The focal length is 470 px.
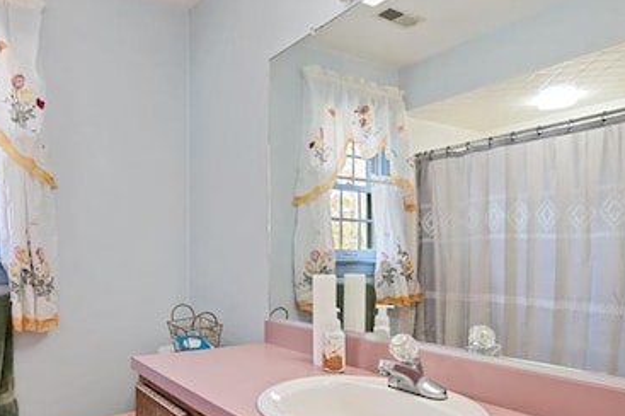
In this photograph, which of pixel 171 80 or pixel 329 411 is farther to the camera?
pixel 171 80

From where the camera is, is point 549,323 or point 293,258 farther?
point 293,258

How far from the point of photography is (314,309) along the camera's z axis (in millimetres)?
1457

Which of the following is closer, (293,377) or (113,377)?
(293,377)

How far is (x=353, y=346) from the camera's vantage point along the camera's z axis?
1441 millimetres

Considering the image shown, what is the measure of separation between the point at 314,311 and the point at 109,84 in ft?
5.14

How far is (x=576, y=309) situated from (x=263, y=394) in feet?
2.18

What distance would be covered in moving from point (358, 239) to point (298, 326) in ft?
1.27

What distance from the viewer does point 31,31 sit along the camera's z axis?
1.94 m

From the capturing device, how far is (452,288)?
1.28 m

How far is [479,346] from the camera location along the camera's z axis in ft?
3.86

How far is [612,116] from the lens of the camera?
1.03 metres

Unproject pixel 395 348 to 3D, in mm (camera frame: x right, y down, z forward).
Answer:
(194, 347, 1188)

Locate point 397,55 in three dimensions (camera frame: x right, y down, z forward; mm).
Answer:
(223, -425, 1454)

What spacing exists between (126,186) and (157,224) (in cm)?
24

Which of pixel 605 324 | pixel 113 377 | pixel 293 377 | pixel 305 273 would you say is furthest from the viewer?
pixel 113 377

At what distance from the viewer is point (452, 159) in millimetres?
1305

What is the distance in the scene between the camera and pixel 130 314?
7.19 ft

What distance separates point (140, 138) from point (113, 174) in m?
0.24

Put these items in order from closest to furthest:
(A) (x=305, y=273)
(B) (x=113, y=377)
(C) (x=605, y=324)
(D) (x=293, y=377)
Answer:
(C) (x=605, y=324) → (D) (x=293, y=377) → (A) (x=305, y=273) → (B) (x=113, y=377)

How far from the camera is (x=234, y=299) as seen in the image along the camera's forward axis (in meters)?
2.01

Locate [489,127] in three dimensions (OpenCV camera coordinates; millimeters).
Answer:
(399, -183, 1233)

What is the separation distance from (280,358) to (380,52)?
985 millimetres
